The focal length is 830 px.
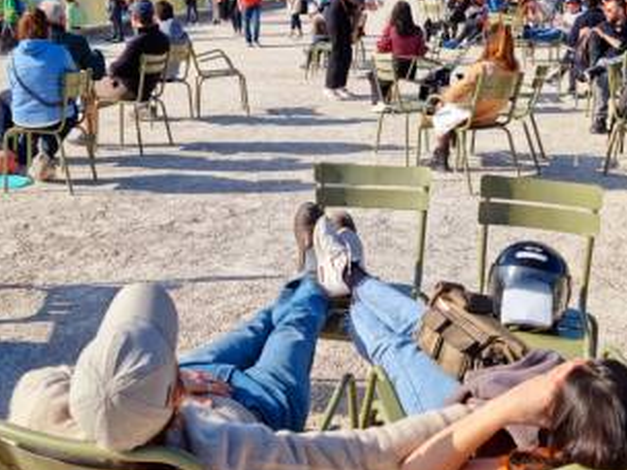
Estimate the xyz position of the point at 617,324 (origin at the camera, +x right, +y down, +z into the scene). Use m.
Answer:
(1.51, 0.44, 4.11)

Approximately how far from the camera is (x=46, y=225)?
5406 mm

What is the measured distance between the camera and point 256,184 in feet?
21.2

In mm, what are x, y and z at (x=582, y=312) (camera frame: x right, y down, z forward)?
(1025, 292, 3147)

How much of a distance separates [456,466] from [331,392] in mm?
1690

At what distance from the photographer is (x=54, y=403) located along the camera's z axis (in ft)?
6.12

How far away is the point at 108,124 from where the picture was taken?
8469 mm

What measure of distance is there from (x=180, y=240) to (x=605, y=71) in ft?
17.2

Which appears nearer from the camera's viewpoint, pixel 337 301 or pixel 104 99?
pixel 337 301

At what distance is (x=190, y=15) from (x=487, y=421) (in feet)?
62.8

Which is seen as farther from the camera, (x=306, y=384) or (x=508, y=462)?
(x=306, y=384)

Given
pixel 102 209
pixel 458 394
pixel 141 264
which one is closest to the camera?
pixel 458 394

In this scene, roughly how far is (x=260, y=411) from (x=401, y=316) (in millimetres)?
715

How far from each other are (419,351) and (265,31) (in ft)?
54.4

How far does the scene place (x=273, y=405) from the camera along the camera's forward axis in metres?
2.41

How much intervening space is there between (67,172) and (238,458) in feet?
15.0

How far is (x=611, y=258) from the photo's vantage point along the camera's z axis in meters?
4.98

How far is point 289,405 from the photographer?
8.13 feet

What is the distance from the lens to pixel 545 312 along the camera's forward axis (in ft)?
9.77

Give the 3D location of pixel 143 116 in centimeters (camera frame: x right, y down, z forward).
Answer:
(-174, -123, 857)

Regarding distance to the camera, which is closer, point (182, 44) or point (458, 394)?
point (458, 394)

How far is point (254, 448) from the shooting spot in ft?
5.86

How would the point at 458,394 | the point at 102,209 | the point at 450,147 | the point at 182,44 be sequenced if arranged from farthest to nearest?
the point at 182,44 > the point at 450,147 > the point at 102,209 > the point at 458,394
